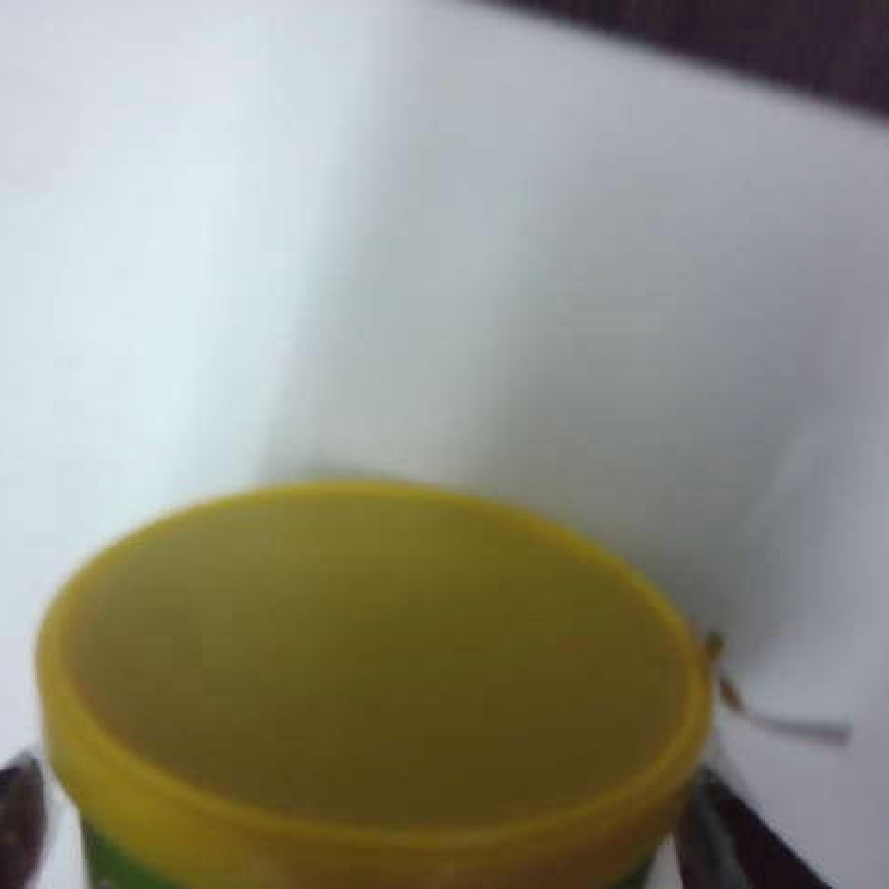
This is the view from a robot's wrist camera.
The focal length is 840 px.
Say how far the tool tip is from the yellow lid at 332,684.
1.0 cm
